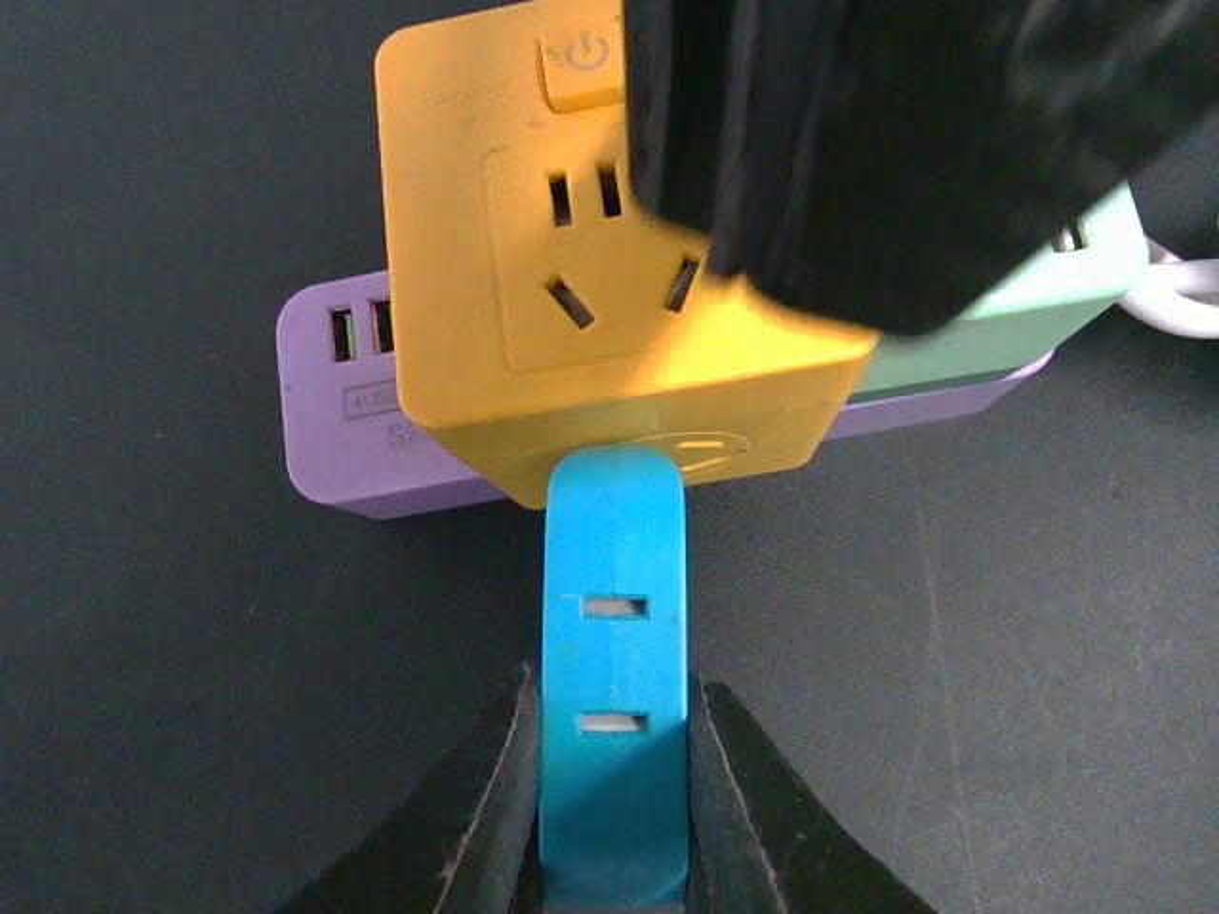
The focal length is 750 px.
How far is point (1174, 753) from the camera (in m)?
0.15
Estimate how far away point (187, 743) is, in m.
0.18
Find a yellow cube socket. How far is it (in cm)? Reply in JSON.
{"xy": [574, 286], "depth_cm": 8.9}
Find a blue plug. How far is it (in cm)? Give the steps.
Location: (610, 667)
Edges: (541, 678), (688, 678)
Size in the image = 688 - 541 = 147 px
Physical size ≈ 1.6 cm
Distance = focal length × physical size / size in the image = 750 × 1.6 / 147 = 8.2 cm
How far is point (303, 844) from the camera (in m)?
0.17
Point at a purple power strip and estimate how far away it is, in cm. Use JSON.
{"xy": [353, 408], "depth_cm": 15.4}
